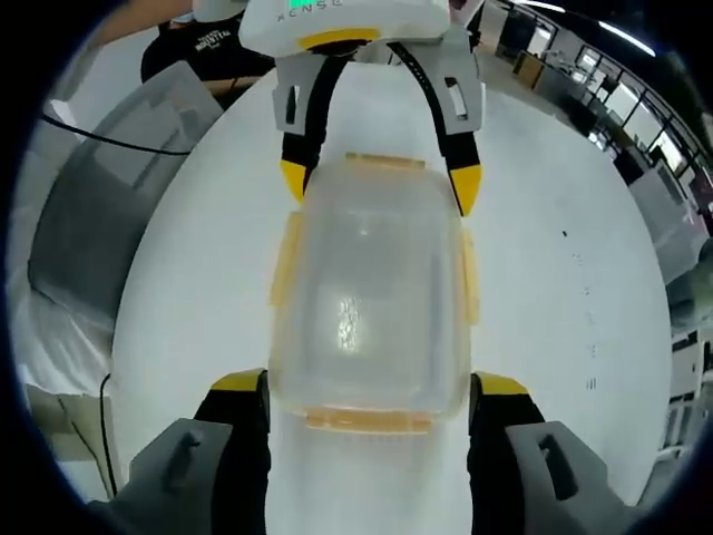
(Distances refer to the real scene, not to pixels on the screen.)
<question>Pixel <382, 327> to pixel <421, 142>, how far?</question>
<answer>My estimate is 277 millimeters.</answer>
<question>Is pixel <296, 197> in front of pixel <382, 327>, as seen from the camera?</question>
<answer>No.</answer>
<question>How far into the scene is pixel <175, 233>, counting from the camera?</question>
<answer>I'd estimate 213 millimeters.</answer>
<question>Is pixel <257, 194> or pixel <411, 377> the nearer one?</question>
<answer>Should be pixel <411, 377>.</answer>
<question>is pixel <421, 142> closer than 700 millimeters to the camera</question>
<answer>Yes.</answer>
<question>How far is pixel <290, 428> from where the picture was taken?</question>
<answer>The depth is 151 millimeters.</answer>
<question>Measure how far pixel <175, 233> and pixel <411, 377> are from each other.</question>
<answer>About 289 millimeters.</answer>
